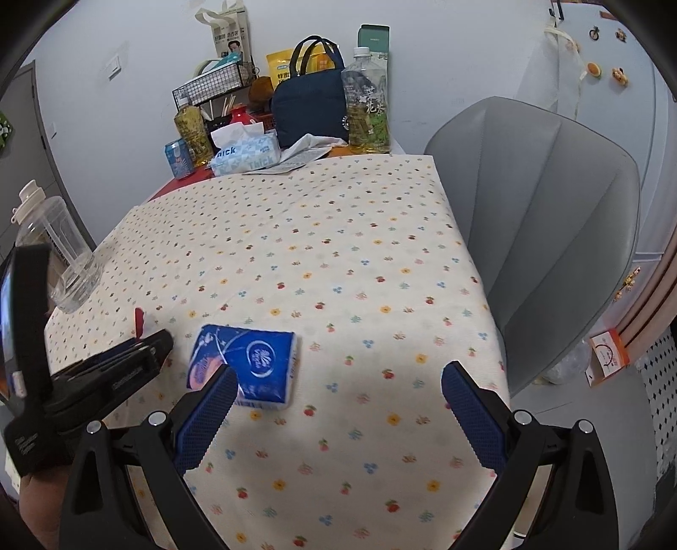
Question: How far into the scene is the spot at (x=407, y=92), counting from the camera? Use mm. No need to be exact. Number only.
Answer: 671

Question: Work out how far the spot at (x=266, y=491) is from the camera's viewpoint. Use mm. No need to be exact. Number only.
Answer: 117

Question: The spot at (x=282, y=202) is how far from the camera? Use mm. No need to be exact. Number only.
Answer: 353

Question: quick check: the spot at (x=496, y=97) or the spot at (x=431, y=424) closer to cam?
Answer: spot at (x=431, y=424)

Question: I want to know how far the spot at (x=168, y=297) is from the camera. Use mm. No need to be exact. Number only.
Answer: 244

